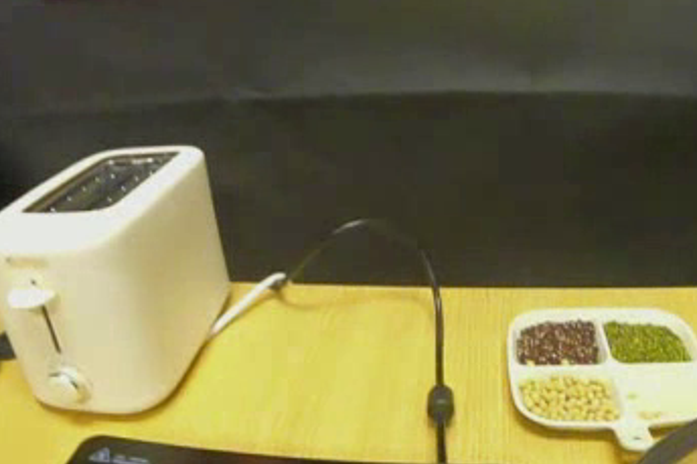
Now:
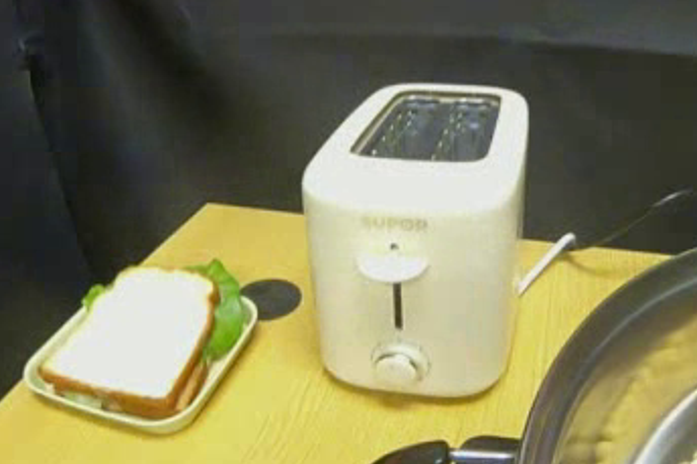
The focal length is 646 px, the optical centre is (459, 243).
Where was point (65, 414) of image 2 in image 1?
out of view
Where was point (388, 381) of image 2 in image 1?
[61, 399]
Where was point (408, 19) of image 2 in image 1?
[139, 90]
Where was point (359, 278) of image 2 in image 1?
[12, 310]
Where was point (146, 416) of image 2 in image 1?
out of view
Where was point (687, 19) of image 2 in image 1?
[384, 58]
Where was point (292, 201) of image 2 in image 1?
hidden
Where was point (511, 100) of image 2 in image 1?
[187, 155]
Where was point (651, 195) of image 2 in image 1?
[375, 230]
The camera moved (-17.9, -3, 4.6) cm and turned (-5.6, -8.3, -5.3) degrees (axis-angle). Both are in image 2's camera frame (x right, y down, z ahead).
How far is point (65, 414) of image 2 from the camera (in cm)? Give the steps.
Same point in image 1: out of view, so can't triangulate
Estimated depth ≈ 33.4 cm
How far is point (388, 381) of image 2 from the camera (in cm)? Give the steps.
Same point in image 1: (61, 399)
Lens distortion: too large to triangulate
Estimated depth ≈ 37.1 cm
